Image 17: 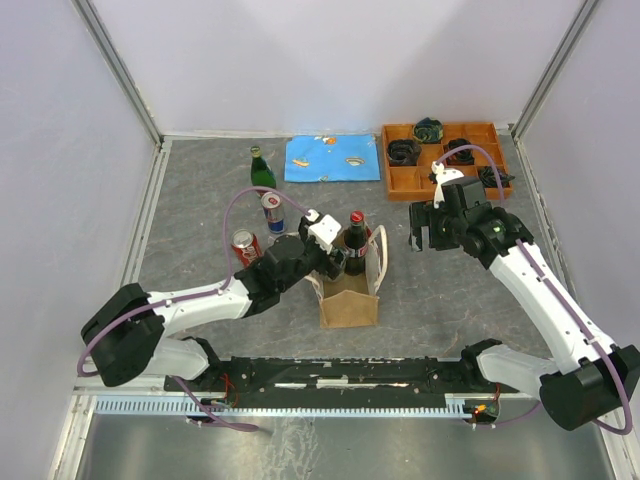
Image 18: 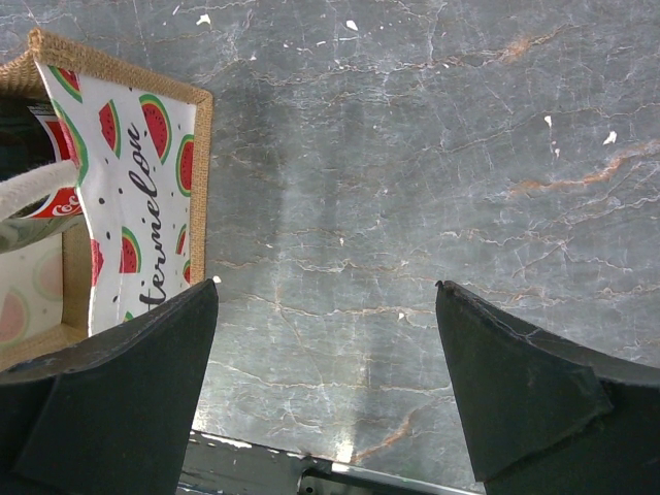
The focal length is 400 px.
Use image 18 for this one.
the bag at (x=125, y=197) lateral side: left
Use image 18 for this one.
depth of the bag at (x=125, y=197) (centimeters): 21.6
